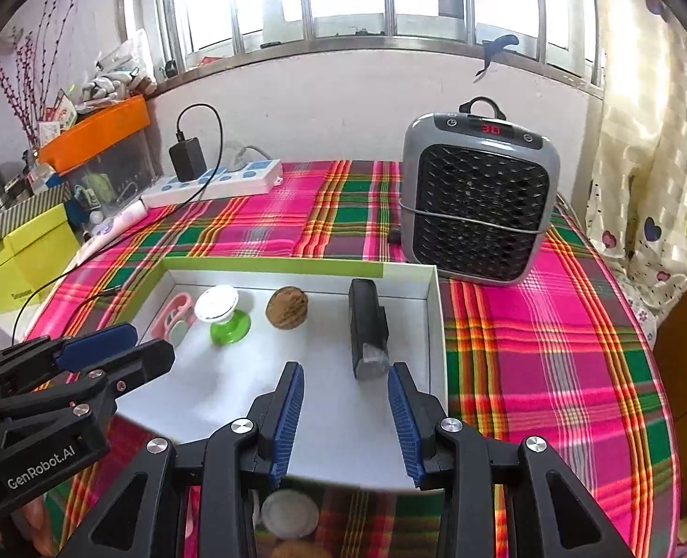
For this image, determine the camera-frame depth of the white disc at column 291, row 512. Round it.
0.10 m

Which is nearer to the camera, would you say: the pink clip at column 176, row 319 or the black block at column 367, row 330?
the black block

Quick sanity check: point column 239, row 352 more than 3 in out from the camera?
yes

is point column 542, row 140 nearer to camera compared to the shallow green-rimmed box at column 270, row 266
yes

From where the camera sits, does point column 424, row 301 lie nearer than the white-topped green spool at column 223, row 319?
no

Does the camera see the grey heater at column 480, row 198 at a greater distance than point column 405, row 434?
yes

